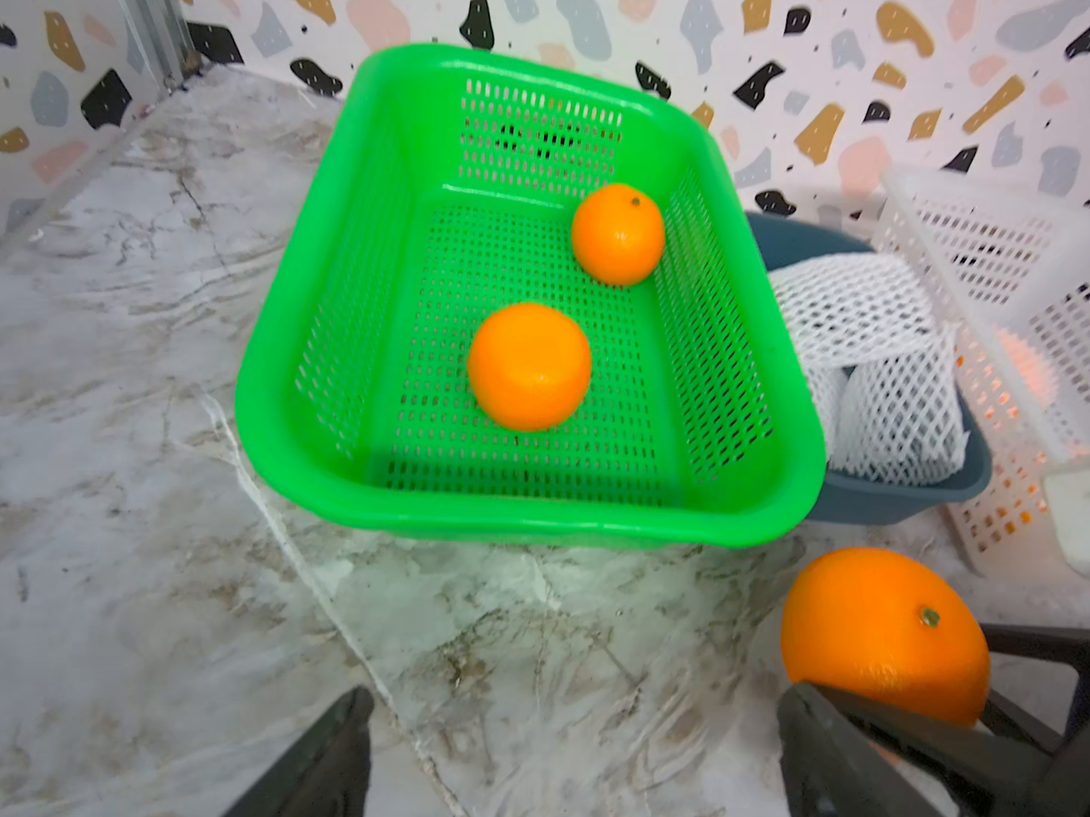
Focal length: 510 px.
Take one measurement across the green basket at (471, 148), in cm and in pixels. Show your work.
Physical size ≈ 25.5 cm
Edges: (282, 264), (795, 358)
Apparent size = sqrt((795 - 282)^2 + (358 - 264)^2) = 522 px
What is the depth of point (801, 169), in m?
0.533
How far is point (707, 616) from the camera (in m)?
0.289
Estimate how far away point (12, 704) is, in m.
0.207
